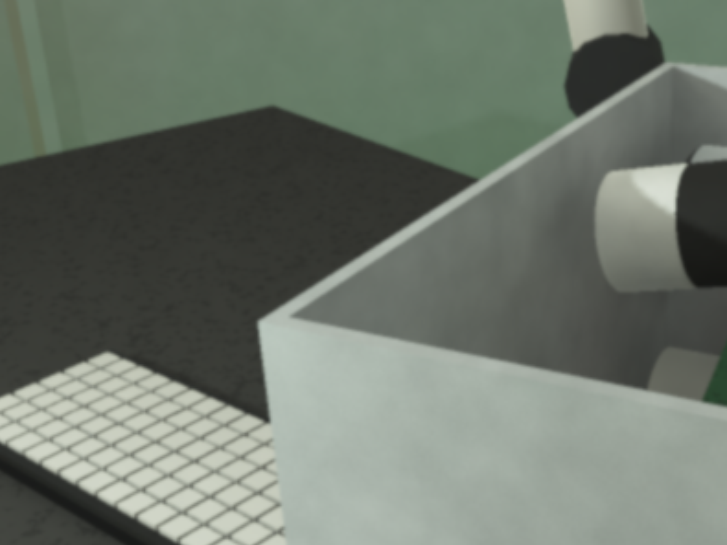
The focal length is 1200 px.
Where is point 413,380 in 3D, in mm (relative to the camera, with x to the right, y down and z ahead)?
(16, 35, 385)

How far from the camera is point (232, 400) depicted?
83.0 centimetres

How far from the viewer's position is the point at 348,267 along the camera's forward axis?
452 millimetres

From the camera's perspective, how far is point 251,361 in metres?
0.882

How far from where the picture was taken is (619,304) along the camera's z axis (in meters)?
0.691

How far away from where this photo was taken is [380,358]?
389mm

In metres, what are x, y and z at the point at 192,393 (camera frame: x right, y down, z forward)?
(-0.112, 0.080, 0.808)

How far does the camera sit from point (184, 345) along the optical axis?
0.917 metres

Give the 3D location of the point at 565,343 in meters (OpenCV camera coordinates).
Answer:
(0.107, 0.038, 0.631)

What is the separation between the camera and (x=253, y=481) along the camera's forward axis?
701mm

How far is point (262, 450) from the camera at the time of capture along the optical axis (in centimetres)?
73.2

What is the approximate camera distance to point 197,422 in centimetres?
77.1
